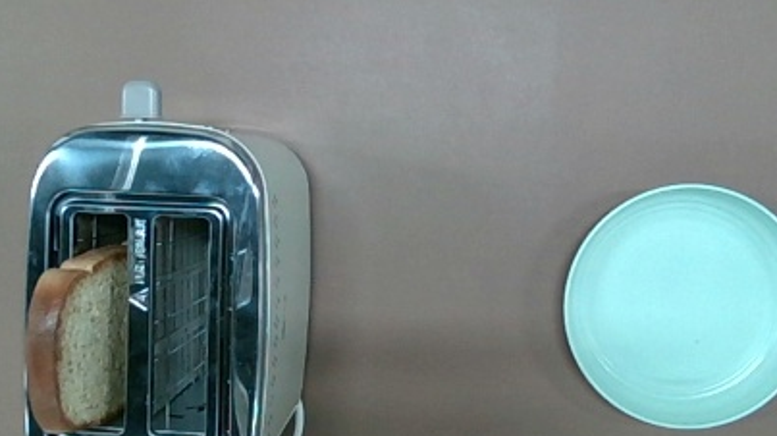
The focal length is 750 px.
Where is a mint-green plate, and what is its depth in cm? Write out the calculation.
Position in the image: (691, 307)
Endpoints: (689, 184), (689, 429)
Apparent size = 429 − 184 = 245 px
Real size ≈ 20.0 cm
Distance = focal length × real size / apparent size = 750 × 20.0 / 245 = 61.2 cm
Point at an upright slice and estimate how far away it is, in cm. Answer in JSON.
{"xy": [80, 338], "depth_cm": 43.8}
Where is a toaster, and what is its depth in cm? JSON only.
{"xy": [263, 280], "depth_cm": 46.2}
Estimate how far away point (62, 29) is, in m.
0.644
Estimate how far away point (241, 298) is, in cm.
46.0
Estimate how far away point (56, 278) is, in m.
0.431
